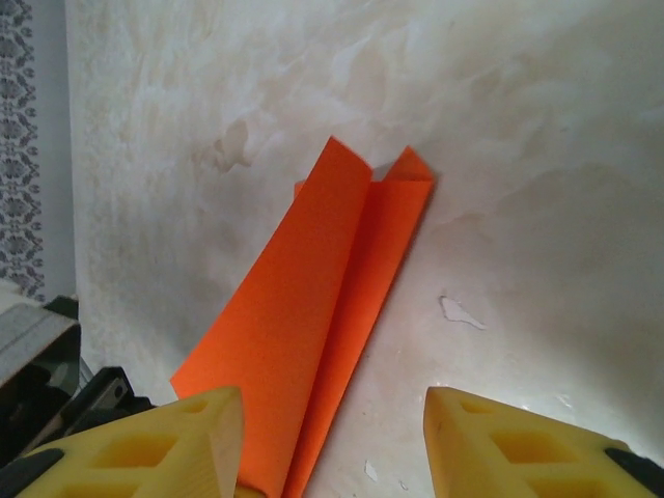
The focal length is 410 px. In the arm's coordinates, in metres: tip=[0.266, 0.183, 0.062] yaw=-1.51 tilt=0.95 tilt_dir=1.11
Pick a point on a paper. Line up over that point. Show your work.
Paper: at (323, 301)
Going straight down, the gripper lands at: (462, 362)
Error right in the picture: about -0.034 m
Error up in the picture: about 0.018 m
Picture right, in the arm's axes = (cos(yaw), sin(yaw)) = (cos(-1.51), sin(-1.51)) = (0.061, -0.998)
Picture up, in the arm's axes = (-sin(yaw), cos(yaw)) = (0.998, 0.061)
Move = error right * picture right + error up * picture up = -0.034 * (0.061, -0.998) + 0.018 * (0.998, 0.061) = (0.016, 0.035) m
Target = tip + move = (0.266, 0.183) + (0.016, 0.035) = (0.282, 0.218) m
Distance to move = sqrt(0.016^2 + 0.035^2) = 0.038 m
Already lined up (within 0.02 m)? 0.038 >= 0.02, so no
